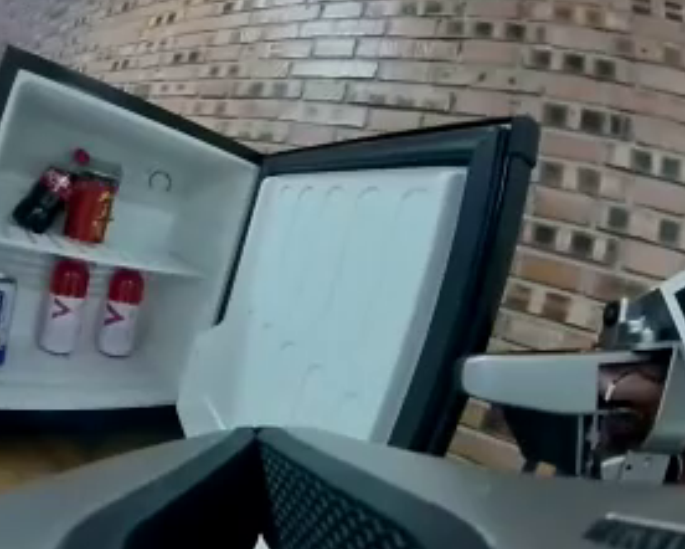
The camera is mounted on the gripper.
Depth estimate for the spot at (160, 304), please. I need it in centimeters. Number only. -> 65.0
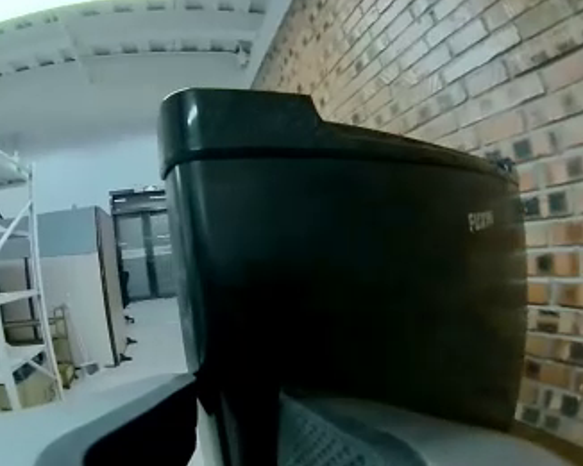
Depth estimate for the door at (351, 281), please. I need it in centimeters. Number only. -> 11.8
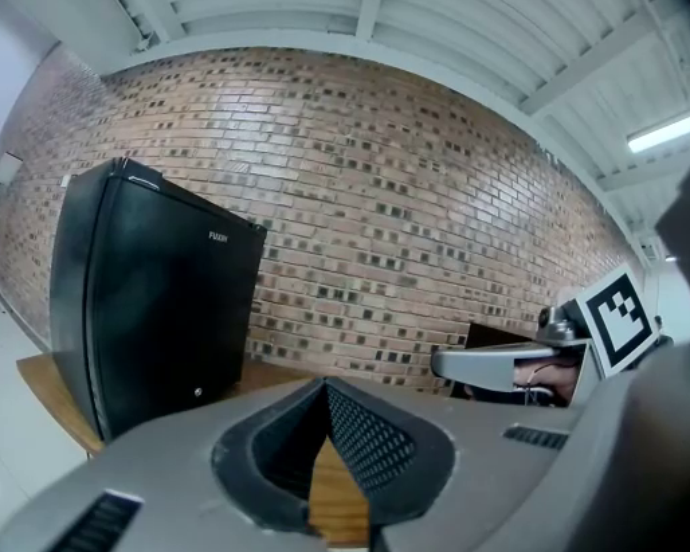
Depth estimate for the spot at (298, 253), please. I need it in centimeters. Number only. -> 86.6
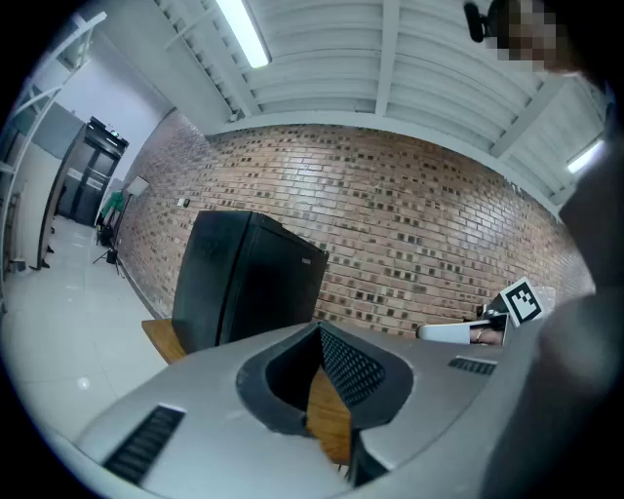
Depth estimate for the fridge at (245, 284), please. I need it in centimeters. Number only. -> 28.7
